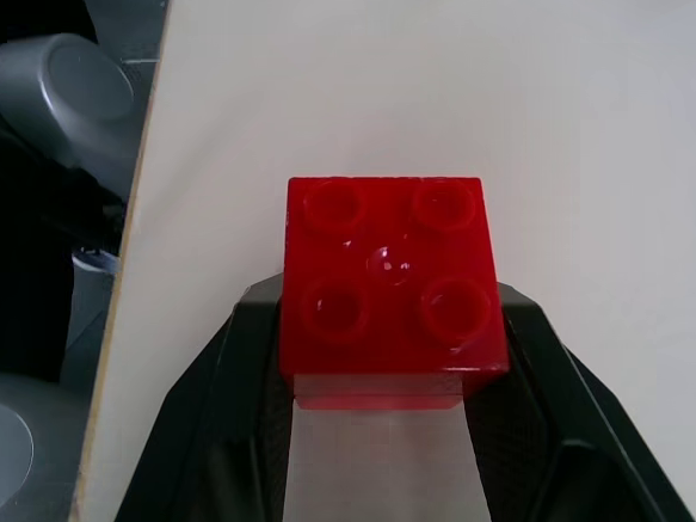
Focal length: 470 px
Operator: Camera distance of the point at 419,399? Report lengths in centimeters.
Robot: 8.2
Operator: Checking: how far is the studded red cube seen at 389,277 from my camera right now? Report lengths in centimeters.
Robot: 7.0
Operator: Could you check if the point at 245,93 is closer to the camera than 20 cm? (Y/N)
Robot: Y
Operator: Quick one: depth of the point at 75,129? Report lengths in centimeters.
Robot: 29.9
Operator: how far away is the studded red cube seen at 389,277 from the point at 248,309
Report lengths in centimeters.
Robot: 2.2
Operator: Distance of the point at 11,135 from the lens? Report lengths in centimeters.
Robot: 28.9
